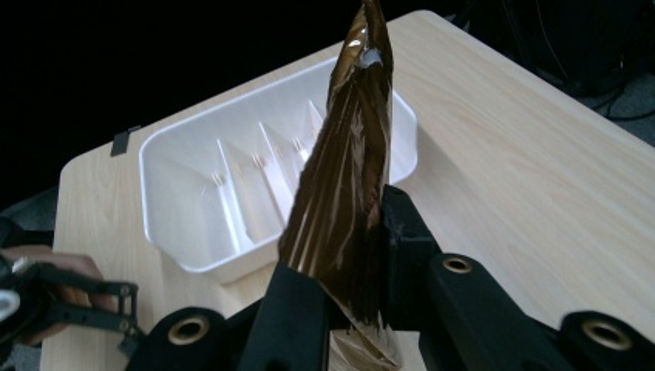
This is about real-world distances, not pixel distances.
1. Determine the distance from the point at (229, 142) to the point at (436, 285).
32.8 centimetres
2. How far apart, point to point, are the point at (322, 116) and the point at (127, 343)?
25.9 centimetres
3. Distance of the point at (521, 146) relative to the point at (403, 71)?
18.6 centimetres
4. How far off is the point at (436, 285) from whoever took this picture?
6.8 centimetres
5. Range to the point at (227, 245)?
34.4 centimetres
